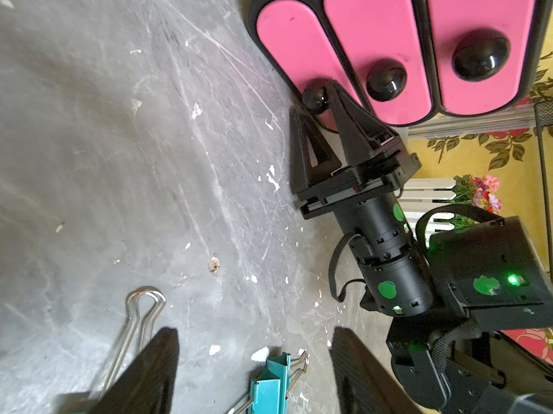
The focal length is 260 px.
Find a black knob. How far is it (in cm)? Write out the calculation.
Location: (481, 56)
Edges: (464, 38), (497, 72)
Span in the image = sqrt((497 - 464)**2 + (72 - 38)**2) = 47 px
Real span ~ 3.0 cm
Distance = focal length * real span / span in the image = 260 * 3.0 / 47 = 16.6 cm
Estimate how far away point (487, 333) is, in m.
0.229
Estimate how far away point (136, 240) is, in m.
0.151
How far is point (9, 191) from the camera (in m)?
0.109
